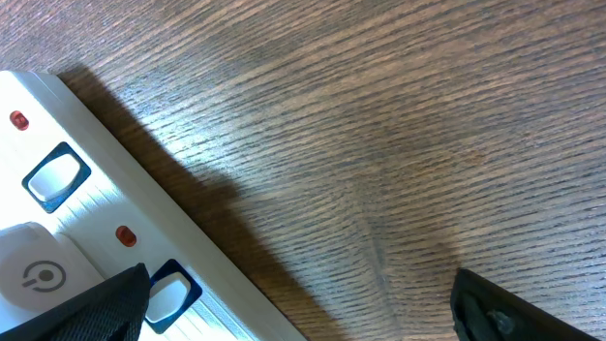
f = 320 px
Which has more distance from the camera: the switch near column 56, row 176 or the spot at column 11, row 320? the switch near column 56, row 176
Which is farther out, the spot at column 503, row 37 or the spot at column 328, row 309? the spot at column 328, row 309
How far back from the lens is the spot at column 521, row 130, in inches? about 3.4 in
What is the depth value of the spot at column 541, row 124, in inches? about 3.3 in
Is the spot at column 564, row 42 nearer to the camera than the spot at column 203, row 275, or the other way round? the spot at column 564, row 42
